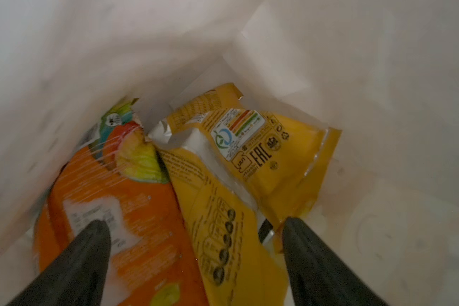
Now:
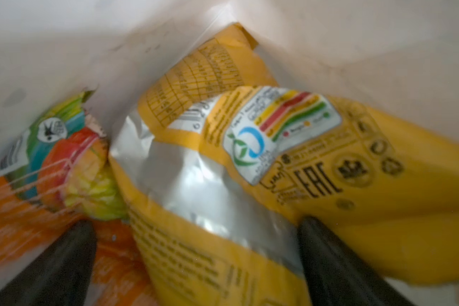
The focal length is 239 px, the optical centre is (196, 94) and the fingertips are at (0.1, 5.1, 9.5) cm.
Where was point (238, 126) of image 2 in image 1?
[219, 128]
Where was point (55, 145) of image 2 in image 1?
[114, 128]
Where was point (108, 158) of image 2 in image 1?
[145, 140]
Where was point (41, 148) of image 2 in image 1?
[106, 129]
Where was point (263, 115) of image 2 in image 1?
[231, 122]
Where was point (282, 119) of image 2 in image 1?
[239, 124]
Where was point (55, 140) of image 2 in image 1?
[115, 125]
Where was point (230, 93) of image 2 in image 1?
[215, 111]
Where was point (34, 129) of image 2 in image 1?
[104, 119]
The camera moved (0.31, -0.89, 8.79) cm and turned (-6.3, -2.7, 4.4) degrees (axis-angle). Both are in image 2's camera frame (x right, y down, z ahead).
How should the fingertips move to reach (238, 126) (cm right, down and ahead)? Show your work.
Match in image 1: (219, 128)
Lens distortion: small
Corrected for the turn = (219, 128) rotated by (6.3, 2.7, -4.4) degrees = (232, 99)
Disparity in y = 99 - 126 = -27 px
Pixels from centre = 99 - 94 = 5 px
Depth = (focal length · move down - pixels from centre · move ahead) / disparity = (239 · (-0.89) - 5 · 8.79) / (-27) = (-212.71 - 43.95) / (-27) = -256.66 / (-27) = 9.5 cm
Right of the camera = (x - centre x) · depth / focal length = (238 - 196) · 9.5 / 239 = 1.7 cm
Down from the camera = (y - centre y) · depth / focal length = (126 - 94) · 9.5 / 239 = 1.3 cm
From the fingertips = (right, down, depth) - fingertips = (1.7, 1.3, 9.5) - (0.1, 5.1, 9.5) = (1.6, -3.8, 0.0) cm
Between the fingers? no
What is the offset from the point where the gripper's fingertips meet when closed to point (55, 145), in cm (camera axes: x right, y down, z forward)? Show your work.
Match in image 1: (114, 128)
Lens distortion: small
Corrected for the turn = (114, 128) rotated by (6.3, 2.7, -4.4) degrees = (129, 107)
Disparity in x = 129 - 55 = 74 px
Pixels from centre = 129 - 196 = -67 px
Depth = (focal length · move right - pixels from centre · move ahead) / disparity = (239 · 0.31 - (-67) · 8.79) / 74 = (74.09 - (-588.93)) / 74 = 663.02 / 74 = 9.0 cm
Right of the camera = (x - centre x) · depth / focal length = (55 - 196) · 9.0 / 239 = -5.3 cm
Down from the camera = (y - centre y) · depth / focal length = (145 - 94) · 9.0 / 239 = 1.9 cm
From the fingertips = (right, down, depth) - fingertips = (-5.3, 1.9, 9.0) - (0.1, 5.1, 9.5) = (-5.4, -3.2, -0.5) cm
Between the fingers? no
